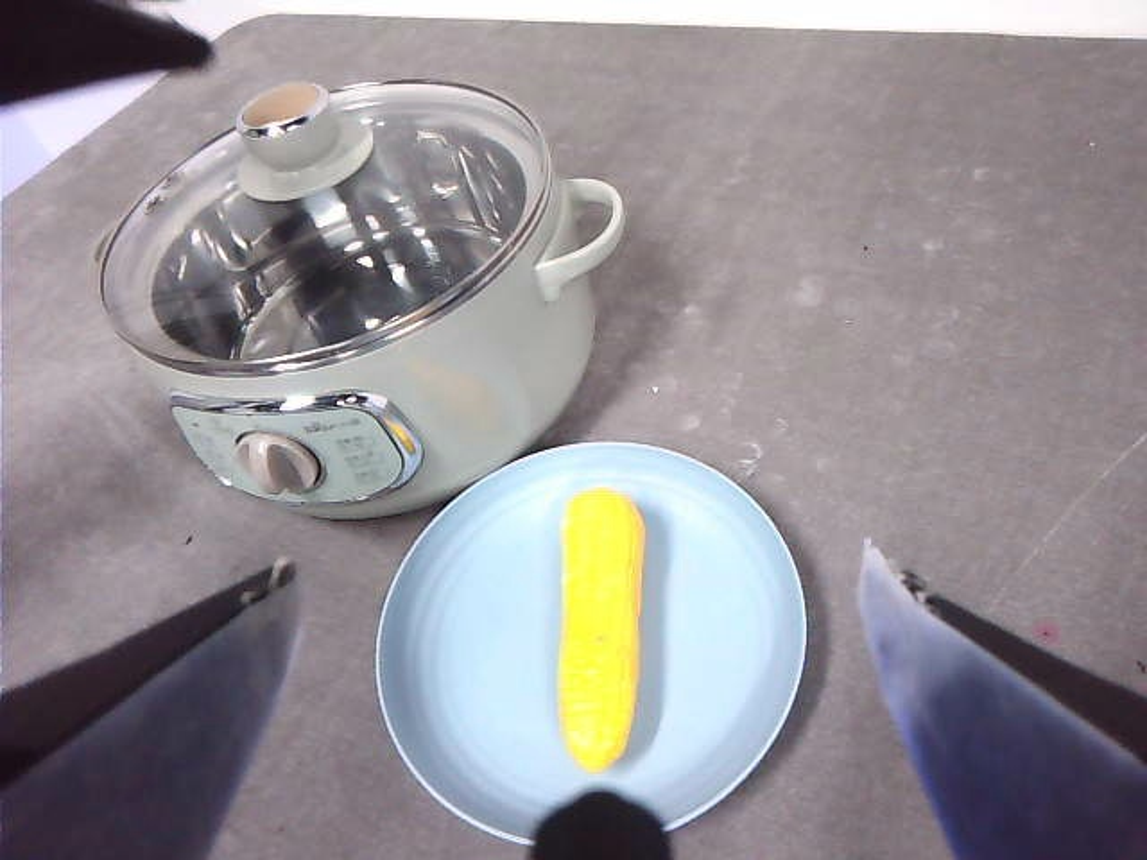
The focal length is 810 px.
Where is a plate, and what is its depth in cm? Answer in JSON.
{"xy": [717, 627], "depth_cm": 37.8}
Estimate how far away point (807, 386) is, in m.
0.468
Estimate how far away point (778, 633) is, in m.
0.366
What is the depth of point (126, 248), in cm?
43.8
